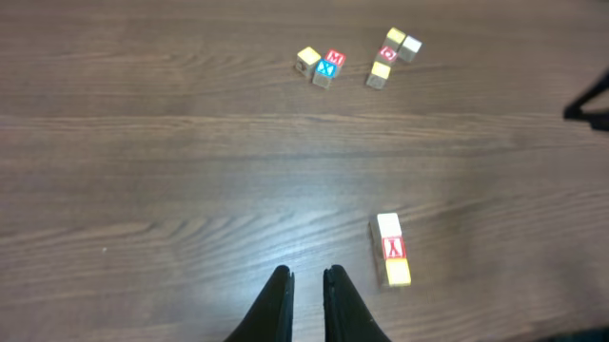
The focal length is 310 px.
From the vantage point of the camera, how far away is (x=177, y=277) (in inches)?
14.62

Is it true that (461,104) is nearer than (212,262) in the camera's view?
No

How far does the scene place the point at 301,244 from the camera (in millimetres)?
415

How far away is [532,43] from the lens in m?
0.700

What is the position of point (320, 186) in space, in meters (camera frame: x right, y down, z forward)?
(0.021, 0.022, 0.455)

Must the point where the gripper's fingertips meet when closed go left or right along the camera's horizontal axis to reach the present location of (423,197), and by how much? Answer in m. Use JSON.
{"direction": "right", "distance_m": 0.185}

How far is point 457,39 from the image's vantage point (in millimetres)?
658

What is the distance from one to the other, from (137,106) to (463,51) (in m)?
0.630

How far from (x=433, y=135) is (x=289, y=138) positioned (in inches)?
9.95

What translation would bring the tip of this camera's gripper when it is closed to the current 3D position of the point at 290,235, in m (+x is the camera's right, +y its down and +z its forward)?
(-0.020, 0.052, 0.323)

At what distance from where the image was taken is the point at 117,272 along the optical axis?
0.362m

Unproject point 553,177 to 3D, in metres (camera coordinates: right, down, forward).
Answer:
(0.440, 0.009, 0.544)

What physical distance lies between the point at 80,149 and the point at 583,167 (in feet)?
2.734

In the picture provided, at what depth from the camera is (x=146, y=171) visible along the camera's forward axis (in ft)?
1.372

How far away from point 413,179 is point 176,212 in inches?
13.92

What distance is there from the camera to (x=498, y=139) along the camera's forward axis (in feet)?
1.830

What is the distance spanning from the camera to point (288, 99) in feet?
1.679

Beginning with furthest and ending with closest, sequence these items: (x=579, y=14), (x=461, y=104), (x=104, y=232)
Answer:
(x=579, y=14) → (x=461, y=104) → (x=104, y=232)

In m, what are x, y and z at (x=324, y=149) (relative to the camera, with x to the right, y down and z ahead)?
(0.028, -0.035, 0.484)

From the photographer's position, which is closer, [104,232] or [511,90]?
[104,232]

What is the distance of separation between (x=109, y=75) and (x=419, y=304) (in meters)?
0.561

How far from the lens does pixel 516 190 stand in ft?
1.699

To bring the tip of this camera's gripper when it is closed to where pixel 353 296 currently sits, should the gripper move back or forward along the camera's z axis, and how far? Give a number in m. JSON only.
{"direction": "back", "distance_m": 0.023}

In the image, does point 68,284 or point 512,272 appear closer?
point 68,284

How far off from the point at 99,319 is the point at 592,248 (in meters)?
0.712

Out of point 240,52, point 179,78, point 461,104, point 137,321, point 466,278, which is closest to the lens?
point 137,321

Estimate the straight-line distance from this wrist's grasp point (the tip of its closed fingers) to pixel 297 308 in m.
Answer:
0.317
